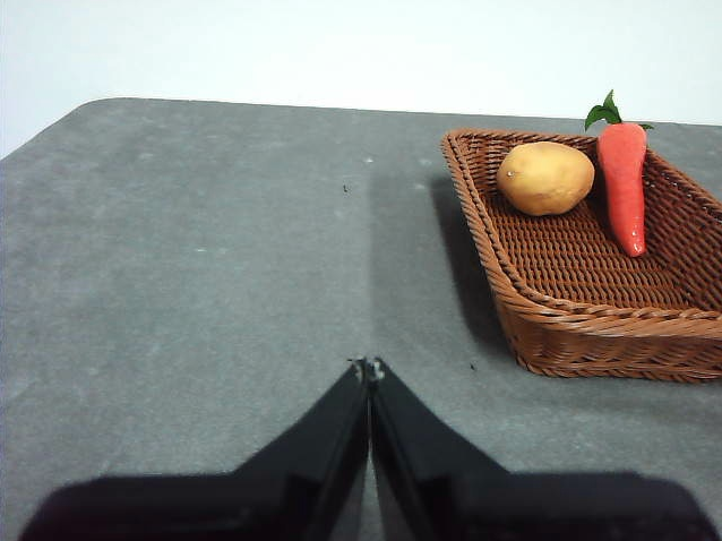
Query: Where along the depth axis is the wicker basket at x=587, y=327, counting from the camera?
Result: 244 millimetres
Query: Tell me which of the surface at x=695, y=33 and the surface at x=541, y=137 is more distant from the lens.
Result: The surface at x=695, y=33
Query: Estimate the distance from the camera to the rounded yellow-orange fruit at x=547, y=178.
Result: 410 millimetres
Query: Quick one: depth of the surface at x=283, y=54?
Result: 686 millimetres
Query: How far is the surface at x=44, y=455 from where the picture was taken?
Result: 237 millimetres
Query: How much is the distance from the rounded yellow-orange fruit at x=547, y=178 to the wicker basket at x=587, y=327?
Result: 199 millimetres
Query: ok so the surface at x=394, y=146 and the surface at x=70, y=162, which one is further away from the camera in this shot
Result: The surface at x=394, y=146
